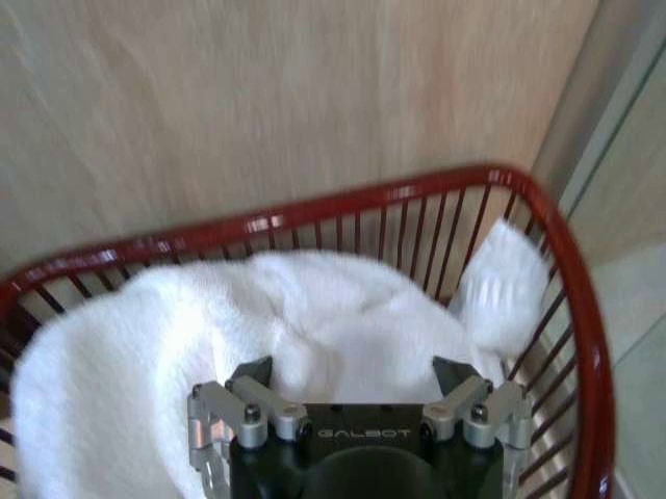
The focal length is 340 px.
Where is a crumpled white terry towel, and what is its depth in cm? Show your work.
Pixel: (312, 333)
Opposite edges: (11, 406), (532, 334)
Size in the image = √((532 - 11)² + (406 - 334)²) = 526 px
Actual size ≈ 34.5 cm
Distance from the camera = focal length × actual size / size in the image = 340 × 34.5 / 526 = 22.3 cm
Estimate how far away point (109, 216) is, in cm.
25.2
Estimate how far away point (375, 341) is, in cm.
23.8
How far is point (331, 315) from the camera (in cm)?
24.6
